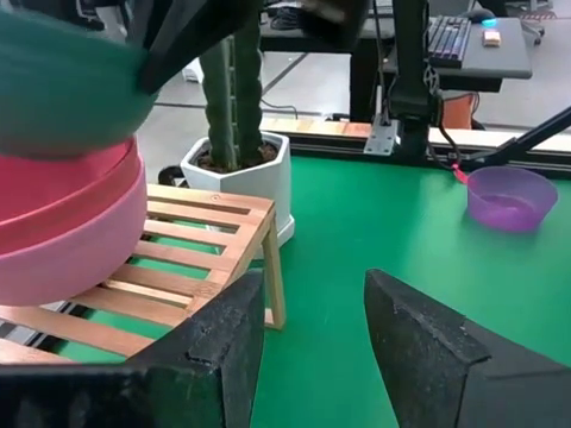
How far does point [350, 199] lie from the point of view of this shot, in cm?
~65.3 cm
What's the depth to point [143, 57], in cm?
~19.8 cm
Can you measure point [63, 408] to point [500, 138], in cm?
~89.9 cm
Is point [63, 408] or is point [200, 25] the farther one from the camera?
point [200, 25]
